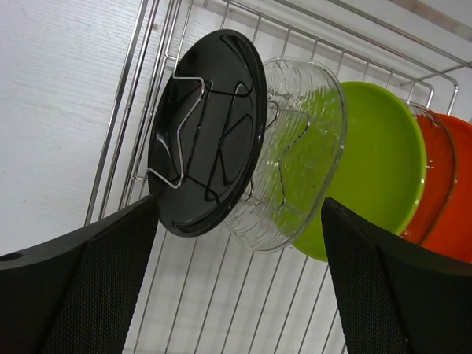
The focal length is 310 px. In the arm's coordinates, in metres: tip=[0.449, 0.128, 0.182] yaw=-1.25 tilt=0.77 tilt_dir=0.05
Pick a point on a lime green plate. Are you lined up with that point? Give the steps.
Lime green plate: pixel (378, 181)
Spot straight below the gripper: (227, 190)
Error right in the picture ~ 0.118 m
Error up in the picture ~ -0.003 m
Picture right, in the arm's axes = (cos(yaw), sin(yaw)) = (cos(-1.25), sin(-1.25)) = (0.315, -0.949)
Picture up, in the arm's axes = (-sin(yaw), cos(yaw)) = (0.949, 0.315)
Move = error right * picture right + error up * picture up = 0.118 * (0.315, -0.949) + (-0.003) * (0.949, 0.315) = (0.034, -0.113) m
New position = tip + move = (0.449, 0.128) + (0.034, -0.113) = (0.483, 0.015) m
Length of the move = sqrt(0.034**2 + (-0.113)**2) = 0.118 m
Lined up (within 0.02 m)? 0.118 >= 0.02, so no
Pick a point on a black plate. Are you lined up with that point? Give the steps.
Black plate: pixel (223, 133)
Spot straight below the gripper: (227, 190)
Error right in the picture ~ 0.001 m
Error up in the picture ~ 0.032 m
Picture right, in the arm's axes = (cos(yaw), sin(yaw)) = (cos(-1.25), sin(-1.25)) = (0.315, -0.949)
Picture up, in the arm's axes = (-sin(yaw), cos(yaw)) = (0.949, 0.315)
Move = error right * picture right + error up * picture up = 0.001 * (0.315, -0.949) + 0.032 * (0.949, 0.315) = (0.031, 0.009) m
New position = tip + move = (0.449, 0.128) + (0.031, 0.009) = (0.480, 0.137) m
Length of the move = sqrt(0.031**2 + 0.009**2) = 0.032 m
Lined up (within 0.02 m)? 0.032 >= 0.02, so no
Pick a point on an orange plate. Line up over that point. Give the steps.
Orange plate: pixel (466, 234)
Spot straight below the gripper: (227, 190)
Error right in the picture ~ 0.196 m
Error up in the picture ~ -0.048 m
Picture right, in the arm's axes = (cos(yaw), sin(yaw)) = (cos(-1.25), sin(-1.25)) = (0.315, -0.949)
Picture up, in the arm's axes = (-sin(yaw), cos(yaw)) = (0.949, 0.315)
Move = error right * picture right + error up * picture up = 0.196 * (0.315, -0.949) + (-0.048) * (0.949, 0.315) = (0.016, -0.201) m
New position = tip + move = (0.449, 0.128) + (0.016, -0.201) = (0.465, -0.073) m
Length of the move = sqrt(0.016**2 + (-0.201)**2) = 0.202 m
Lined up before moving (within 0.02 m)? 0.202 >= 0.02, so no
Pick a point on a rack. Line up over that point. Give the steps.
Rack: pixel (214, 296)
Spot straight below the gripper: (227, 190)
Error right in the picture ~ 0.007 m (measured in the arm's xy plane; from this camera angle, the point appears left of the landing spot)
Error up in the picture ~ -0.150 m
Picture right, in the arm's axes = (cos(yaw), sin(yaw)) = (cos(-1.25), sin(-1.25)) = (0.315, -0.949)
Picture up, in the arm's axes = (-sin(yaw), cos(yaw)) = (0.949, 0.315)
Move = error right * picture right + error up * picture up = 0.007 * (0.315, -0.949) + (-0.150) * (0.949, 0.315) = (-0.140, -0.054) m
New position = tip + move = (0.449, 0.128) + (-0.140, -0.054) = (0.309, 0.074) m
Length of the move = sqrt((-0.140)**2 + (-0.054)**2) = 0.150 m
Lined up before moving (within 0.02 m)? 0.150 >= 0.02, so no
